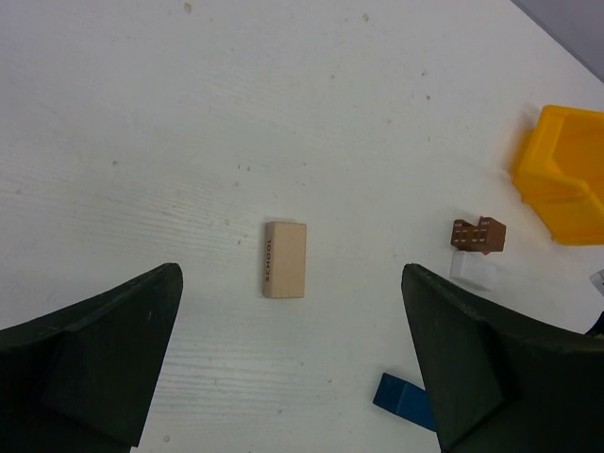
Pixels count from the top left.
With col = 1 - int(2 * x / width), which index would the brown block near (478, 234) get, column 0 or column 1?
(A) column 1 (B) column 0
B
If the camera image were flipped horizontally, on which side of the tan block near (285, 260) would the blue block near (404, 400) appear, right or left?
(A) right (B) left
B
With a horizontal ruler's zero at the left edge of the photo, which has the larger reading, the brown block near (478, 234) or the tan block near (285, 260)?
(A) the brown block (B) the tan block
A
